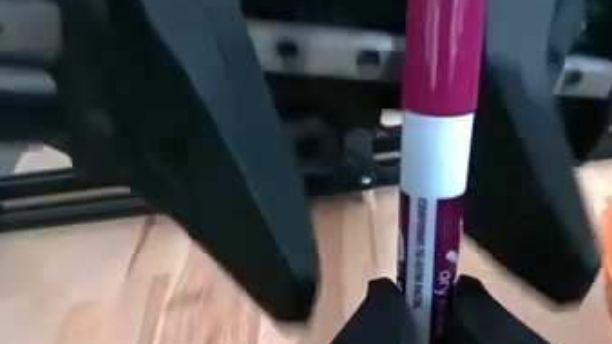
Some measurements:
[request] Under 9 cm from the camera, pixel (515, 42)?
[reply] No.
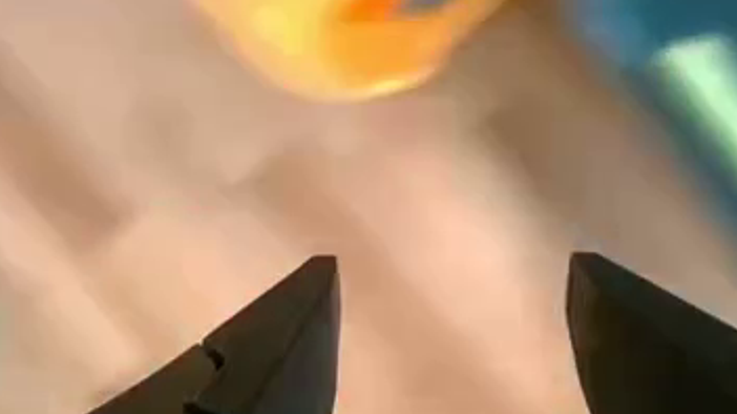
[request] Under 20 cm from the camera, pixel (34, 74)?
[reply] No.
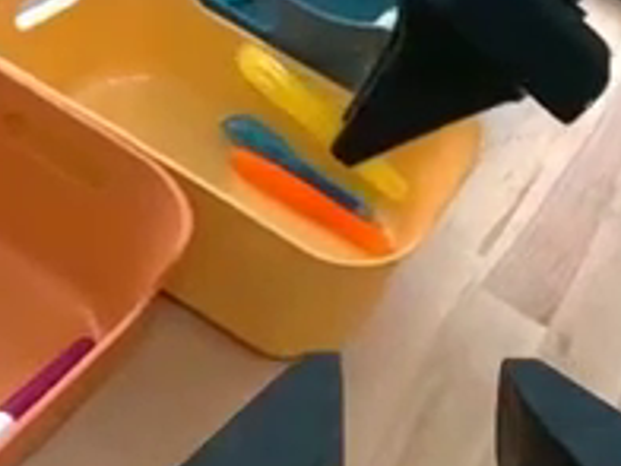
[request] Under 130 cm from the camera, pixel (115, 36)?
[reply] Yes.
